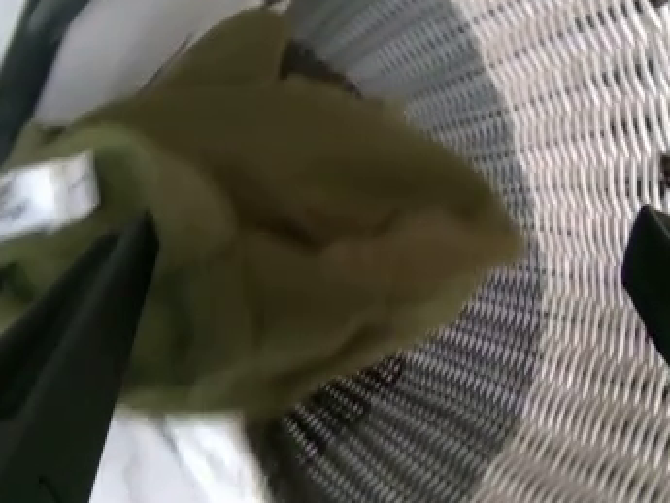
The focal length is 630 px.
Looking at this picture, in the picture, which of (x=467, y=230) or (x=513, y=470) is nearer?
(x=467, y=230)

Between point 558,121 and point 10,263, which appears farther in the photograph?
point 558,121

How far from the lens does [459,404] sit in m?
0.56

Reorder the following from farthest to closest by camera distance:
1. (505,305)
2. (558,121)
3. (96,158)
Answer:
1. (505,305)
2. (558,121)
3. (96,158)

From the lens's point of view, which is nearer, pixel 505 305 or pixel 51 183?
pixel 51 183

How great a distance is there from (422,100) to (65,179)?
40.8 centimetres

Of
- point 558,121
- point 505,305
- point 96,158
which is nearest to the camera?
point 96,158

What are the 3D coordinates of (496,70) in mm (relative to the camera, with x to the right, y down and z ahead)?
(115, -129, 448)

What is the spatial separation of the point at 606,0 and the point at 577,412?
0.939 ft

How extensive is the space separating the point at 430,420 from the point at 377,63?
316 mm

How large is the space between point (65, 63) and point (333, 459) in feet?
1.48

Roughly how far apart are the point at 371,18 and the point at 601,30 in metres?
0.18

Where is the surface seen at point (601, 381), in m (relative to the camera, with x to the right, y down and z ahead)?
(0.193, 0.095, 0.456)

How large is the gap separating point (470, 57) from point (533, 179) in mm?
102

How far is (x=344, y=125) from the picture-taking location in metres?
0.18

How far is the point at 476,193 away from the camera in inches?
7.14

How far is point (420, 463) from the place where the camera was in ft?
1.78

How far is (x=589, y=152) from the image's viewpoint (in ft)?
1.38

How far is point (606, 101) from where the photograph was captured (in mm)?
391

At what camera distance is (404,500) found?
524mm

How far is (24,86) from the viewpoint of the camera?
0.57 meters

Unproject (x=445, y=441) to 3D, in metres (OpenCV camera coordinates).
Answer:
(0.095, 0.164, 0.543)

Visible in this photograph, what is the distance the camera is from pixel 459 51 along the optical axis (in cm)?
46.2
